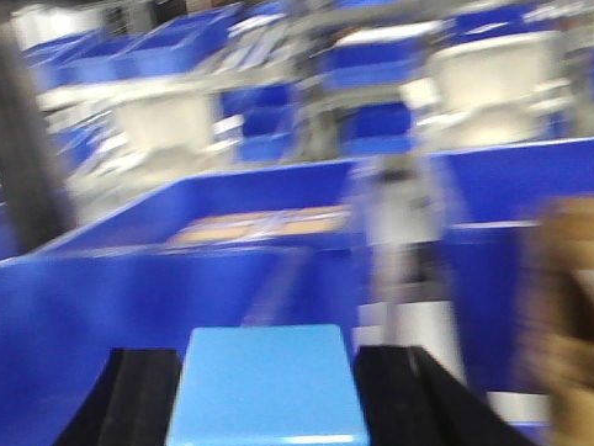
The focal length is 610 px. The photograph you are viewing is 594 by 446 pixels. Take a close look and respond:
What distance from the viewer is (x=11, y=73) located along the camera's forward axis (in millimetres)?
789

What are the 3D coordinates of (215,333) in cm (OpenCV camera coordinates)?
(-1.4, 1.9, 10.5)

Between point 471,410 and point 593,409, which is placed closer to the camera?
point 471,410

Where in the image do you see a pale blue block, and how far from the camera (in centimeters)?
[266,433], 8.4 centimeters

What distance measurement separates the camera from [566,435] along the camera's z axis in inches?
10.16

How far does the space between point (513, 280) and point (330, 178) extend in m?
0.47

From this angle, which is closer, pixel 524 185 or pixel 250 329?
pixel 250 329

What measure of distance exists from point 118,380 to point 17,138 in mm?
805

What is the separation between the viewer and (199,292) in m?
0.58

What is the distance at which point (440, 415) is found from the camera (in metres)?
0.09

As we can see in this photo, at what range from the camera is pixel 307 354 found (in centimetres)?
9.9

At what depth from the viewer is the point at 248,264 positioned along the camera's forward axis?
1.850ft

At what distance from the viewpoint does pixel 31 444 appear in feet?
1.79

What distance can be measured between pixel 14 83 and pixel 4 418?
450mm

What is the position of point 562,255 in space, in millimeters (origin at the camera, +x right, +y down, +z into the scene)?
(208, 26, 490)

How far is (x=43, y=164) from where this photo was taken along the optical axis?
32.71 inches

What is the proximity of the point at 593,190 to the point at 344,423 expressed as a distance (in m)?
0.94
